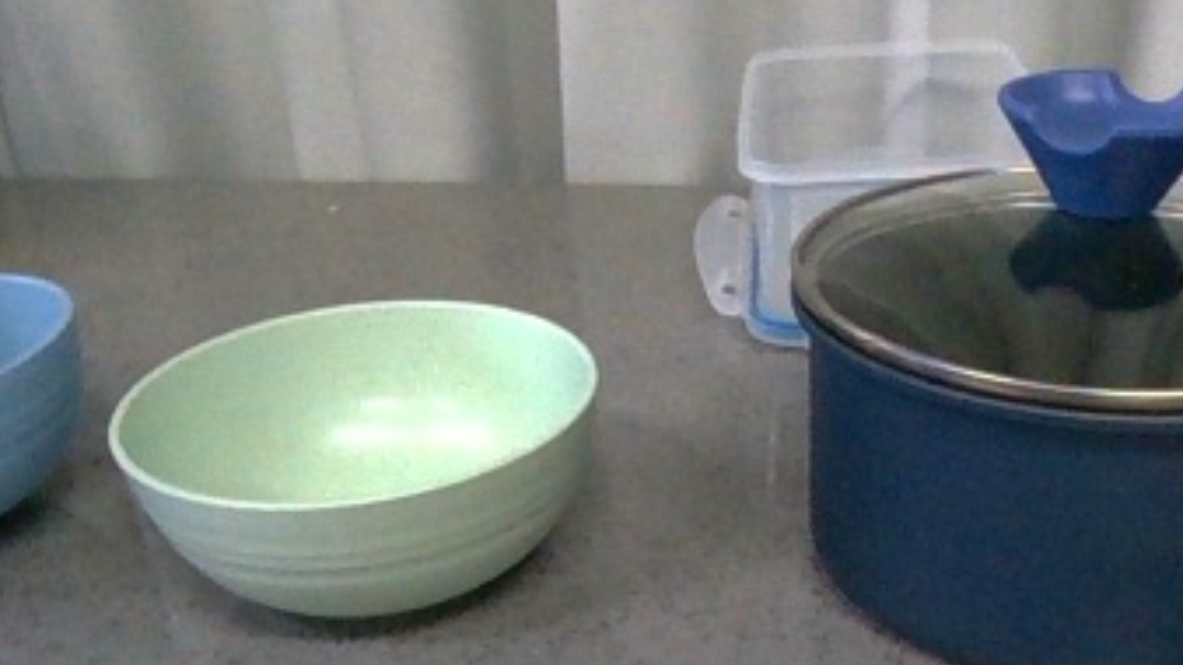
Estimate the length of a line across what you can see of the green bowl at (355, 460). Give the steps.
True size ≈ 12.5 cm
Opposite edges: (113, 460), (582, 460)
Apparent size = 582 − 113 = 469 px
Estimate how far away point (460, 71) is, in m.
0.738
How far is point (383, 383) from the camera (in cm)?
45.7
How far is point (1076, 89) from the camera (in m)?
0.383
